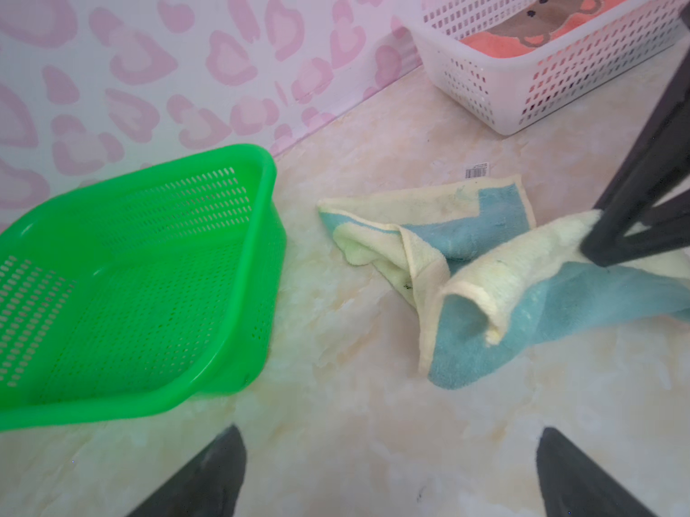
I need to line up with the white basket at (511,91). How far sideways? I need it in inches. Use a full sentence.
The lateral move that lines the hand up with the white basket at (511,91) is 5.2 in to the right.
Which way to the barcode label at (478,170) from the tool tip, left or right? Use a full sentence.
Relative to the end effector, the barcode label at (478,170) falls on the right.
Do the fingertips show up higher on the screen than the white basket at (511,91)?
No.
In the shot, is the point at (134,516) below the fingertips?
Yes.
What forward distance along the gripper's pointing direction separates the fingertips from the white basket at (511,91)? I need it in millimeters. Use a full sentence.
Counting only the direction the gripper points, the white basket at (511,91) is ahead of the jaw tips by 295 mm.
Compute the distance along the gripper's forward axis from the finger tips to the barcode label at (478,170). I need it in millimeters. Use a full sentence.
In the pointing direction, the distance still to close between the jaws and the barcode label at (478,170) is 313 mm.
